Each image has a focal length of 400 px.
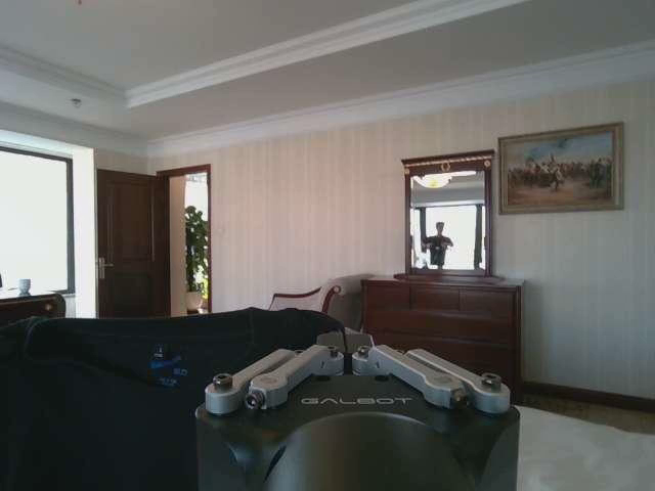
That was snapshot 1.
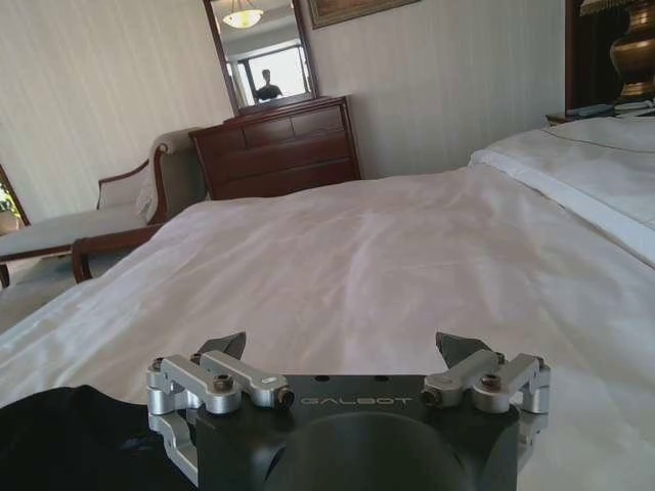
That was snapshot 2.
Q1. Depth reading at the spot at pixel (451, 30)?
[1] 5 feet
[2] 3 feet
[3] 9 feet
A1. 3

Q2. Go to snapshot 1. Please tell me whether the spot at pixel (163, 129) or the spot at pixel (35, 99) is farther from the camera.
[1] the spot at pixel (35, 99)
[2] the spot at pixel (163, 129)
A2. 2

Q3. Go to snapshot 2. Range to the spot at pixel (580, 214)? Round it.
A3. 2 feet

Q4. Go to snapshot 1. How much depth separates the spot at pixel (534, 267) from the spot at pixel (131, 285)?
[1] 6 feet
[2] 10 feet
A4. 1

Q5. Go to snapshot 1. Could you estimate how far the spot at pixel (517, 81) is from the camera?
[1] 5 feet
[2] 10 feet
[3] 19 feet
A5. 2

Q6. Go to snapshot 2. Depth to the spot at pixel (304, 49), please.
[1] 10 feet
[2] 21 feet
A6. 1

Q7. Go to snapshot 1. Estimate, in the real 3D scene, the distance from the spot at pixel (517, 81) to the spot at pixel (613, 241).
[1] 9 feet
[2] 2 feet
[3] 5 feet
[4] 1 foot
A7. 3

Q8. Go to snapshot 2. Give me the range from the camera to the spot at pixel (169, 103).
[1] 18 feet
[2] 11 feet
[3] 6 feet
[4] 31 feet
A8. 2

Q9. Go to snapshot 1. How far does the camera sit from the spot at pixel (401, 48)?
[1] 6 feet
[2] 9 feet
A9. 2

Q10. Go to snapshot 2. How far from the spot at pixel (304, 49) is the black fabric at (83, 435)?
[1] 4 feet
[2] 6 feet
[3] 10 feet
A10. 3

